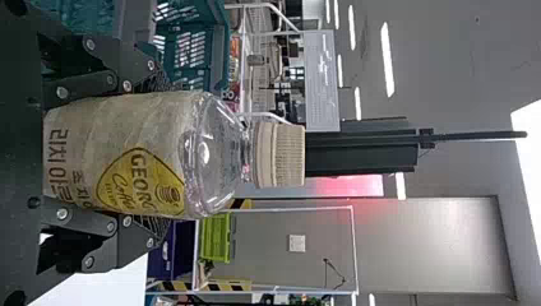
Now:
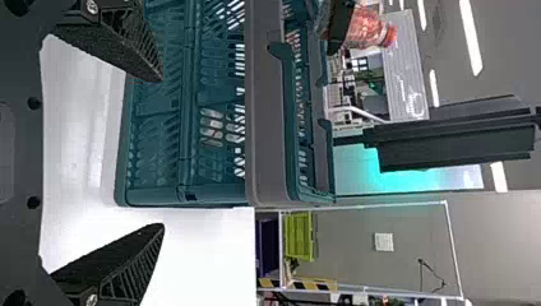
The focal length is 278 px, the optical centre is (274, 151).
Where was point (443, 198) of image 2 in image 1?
[349, 203]
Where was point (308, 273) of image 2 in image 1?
[224, 274]
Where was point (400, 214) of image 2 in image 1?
[312, 218]
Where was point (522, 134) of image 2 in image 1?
[408, 151]
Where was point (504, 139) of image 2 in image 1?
[395, 154]
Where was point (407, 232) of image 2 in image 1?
[318, 234]
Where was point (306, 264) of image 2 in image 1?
[222, 265]
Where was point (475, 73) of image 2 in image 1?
[388, 95]
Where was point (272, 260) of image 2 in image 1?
[185, 263]
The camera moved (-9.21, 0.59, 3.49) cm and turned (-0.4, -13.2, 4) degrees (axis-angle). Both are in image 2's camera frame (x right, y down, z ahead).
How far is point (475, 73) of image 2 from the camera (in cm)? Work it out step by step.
Match in image 1: (388, 95)
Lens distortion: small
With the camera's turn undone = (388, 95) rotated by (0.4, 13.2, -4) degrees = (467, 74)
Disparity in x = 467 - 475 = -8 px, too small to triangulate
Depth ≈ 394.4 cm
